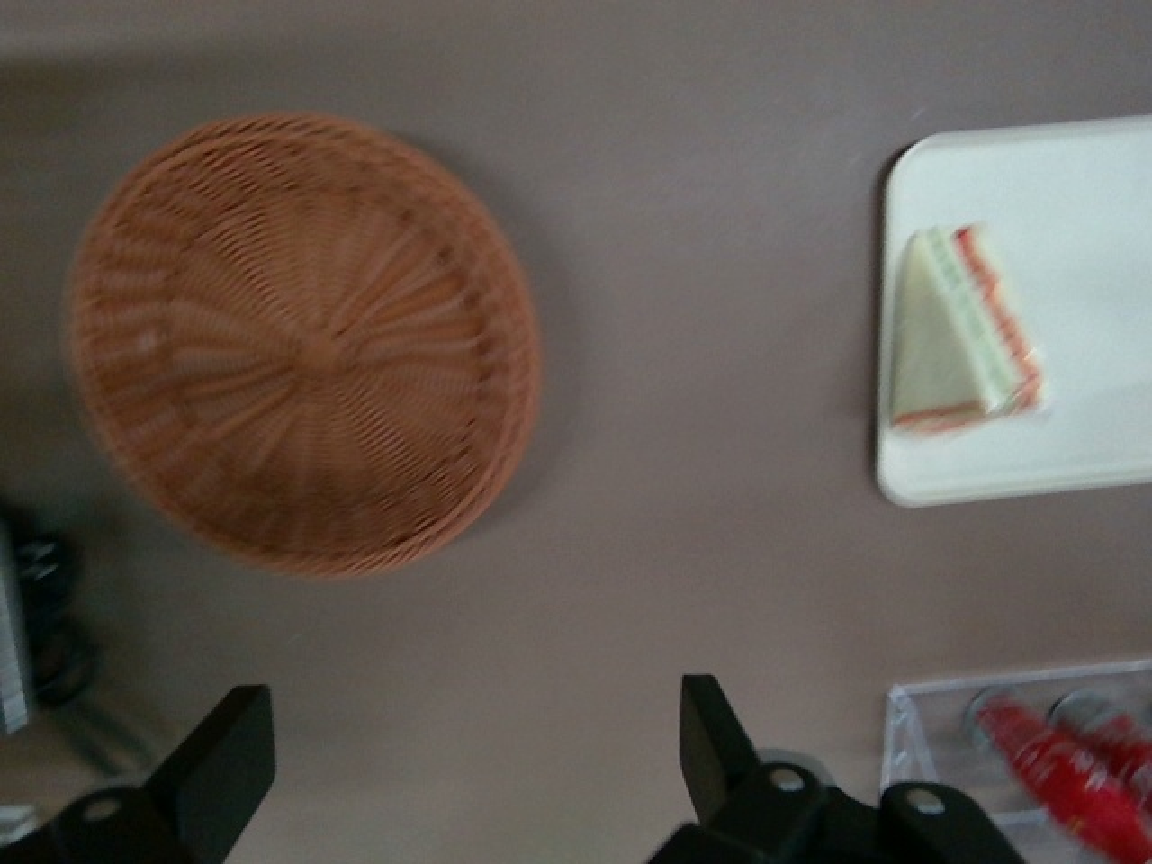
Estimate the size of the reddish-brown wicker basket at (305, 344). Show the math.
Actual size ≈ 29.3 cm
Edges: (115, 189), (496, 493)
Size in the image = sqrt((496 - 115)^2 + (493 - 189)^2) = 487 px
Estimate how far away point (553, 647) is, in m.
0.565
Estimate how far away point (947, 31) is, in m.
0.457
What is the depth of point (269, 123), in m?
0.406
